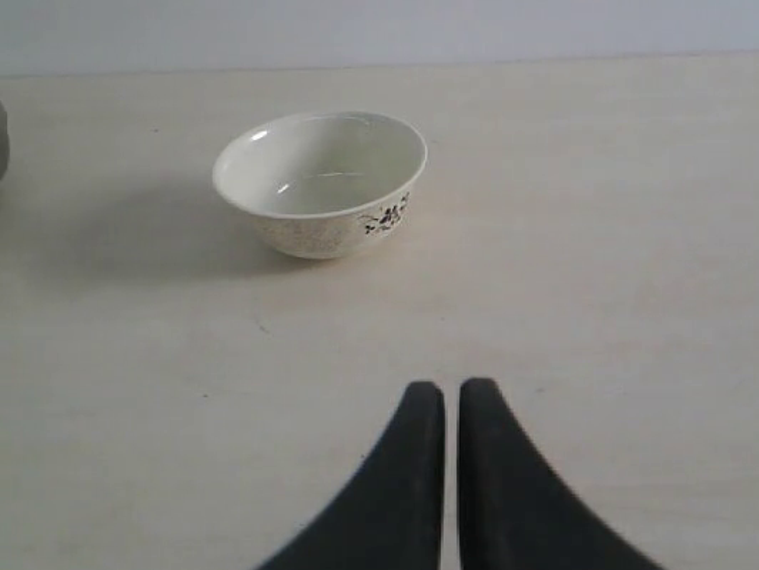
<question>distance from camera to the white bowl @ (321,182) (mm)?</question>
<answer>Its depth is about 473 millimeters.</answer>
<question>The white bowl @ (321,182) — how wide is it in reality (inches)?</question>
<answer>About 4.4 inches.</answer>
